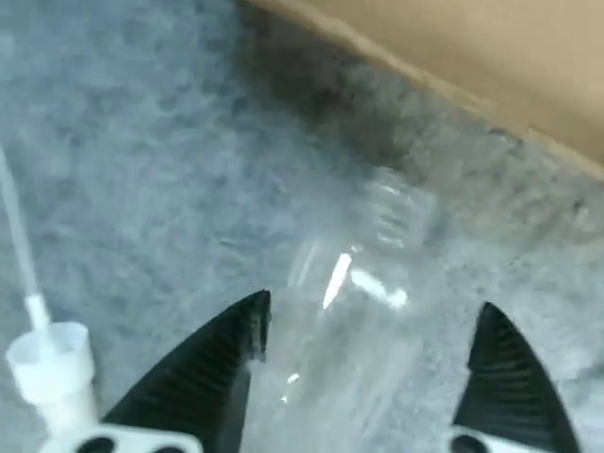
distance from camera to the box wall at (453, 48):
11.7 centimetres.
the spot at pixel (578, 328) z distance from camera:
14.1 centimetres.
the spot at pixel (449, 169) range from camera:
12.8 centimetres.
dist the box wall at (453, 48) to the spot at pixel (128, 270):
12.1 centimetres.
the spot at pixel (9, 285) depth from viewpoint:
14.7 centimetres.
